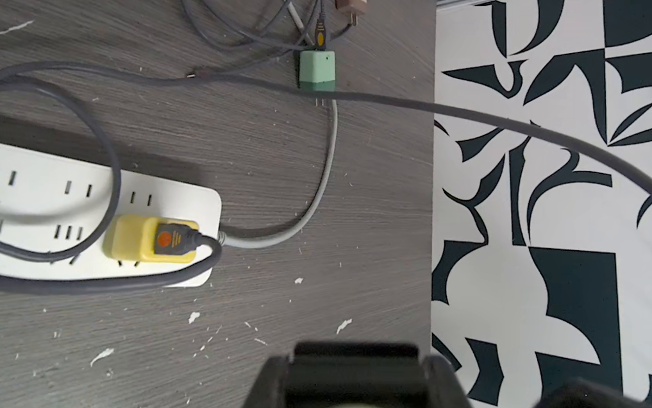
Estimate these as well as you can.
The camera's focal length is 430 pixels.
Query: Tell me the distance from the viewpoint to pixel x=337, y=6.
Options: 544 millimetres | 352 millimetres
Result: 544 millimetres
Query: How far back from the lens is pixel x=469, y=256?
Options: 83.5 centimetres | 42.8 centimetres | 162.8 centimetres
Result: 83.5 centimetres
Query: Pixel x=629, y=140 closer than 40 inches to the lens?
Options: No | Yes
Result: Yes
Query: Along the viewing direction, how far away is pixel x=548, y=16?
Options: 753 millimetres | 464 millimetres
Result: 753 millimetres
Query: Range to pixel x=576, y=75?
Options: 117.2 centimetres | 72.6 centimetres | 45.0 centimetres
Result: 72.6 centimetres
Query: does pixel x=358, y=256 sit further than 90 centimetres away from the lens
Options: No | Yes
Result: No
